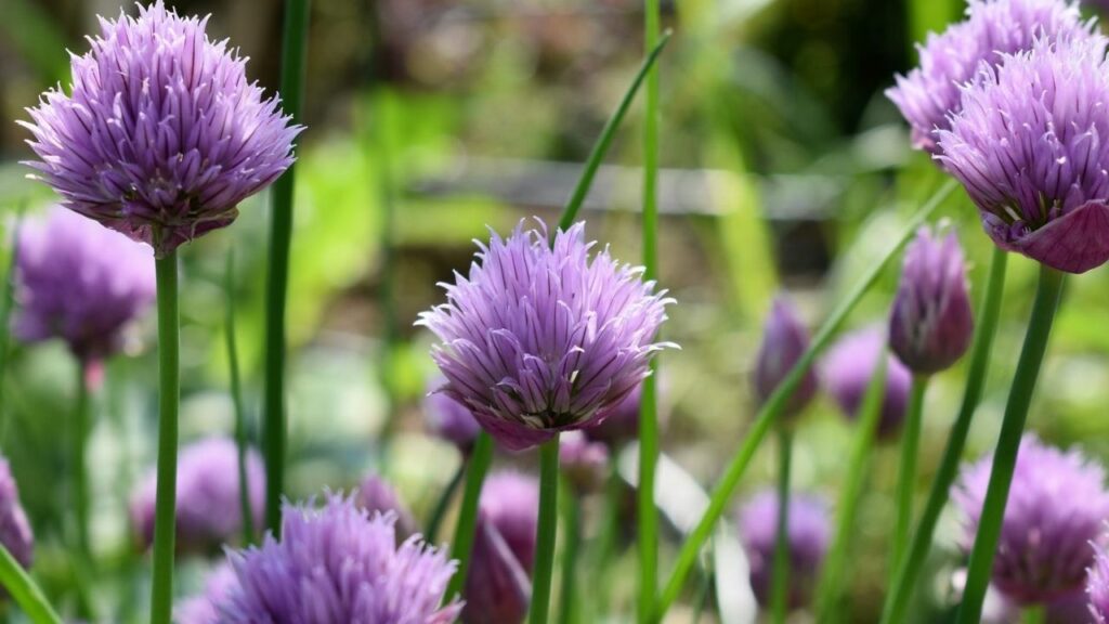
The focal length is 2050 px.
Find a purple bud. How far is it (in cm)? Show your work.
Position in the image: (931, 306)
Endpoints: (927, 373), (930, 232)
Size in pixels = sqrt((930 - 927)^2 + (373 - 232)^2) = 141 px
True size: about 1.9 cm
Distance = focal length * true size / size in pixels = 2050 * 1.9 / 141 = 27.6 cm
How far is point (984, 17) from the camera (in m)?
0.255
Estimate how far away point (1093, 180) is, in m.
0.221
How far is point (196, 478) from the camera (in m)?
0.360
